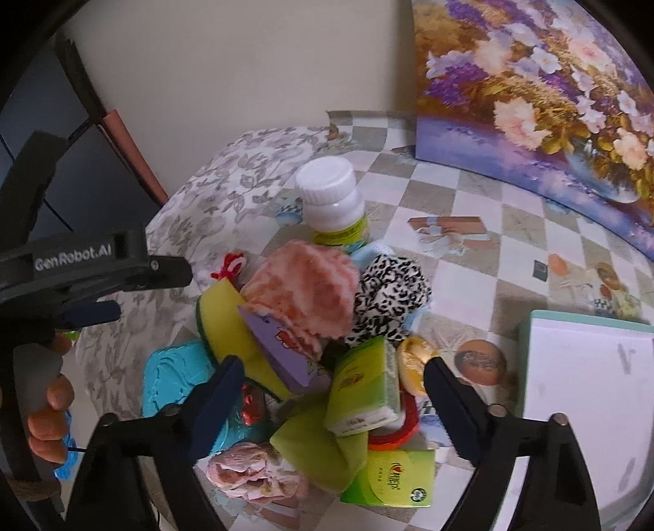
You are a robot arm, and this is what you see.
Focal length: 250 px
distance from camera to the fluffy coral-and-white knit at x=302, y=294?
The camera is 174 mm from the fluffy coral-and-white knit at x=302, y=294.

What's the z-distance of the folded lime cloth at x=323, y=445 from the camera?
Close to 151 mm.

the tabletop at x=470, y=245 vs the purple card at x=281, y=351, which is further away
I'd go with the tabletop.

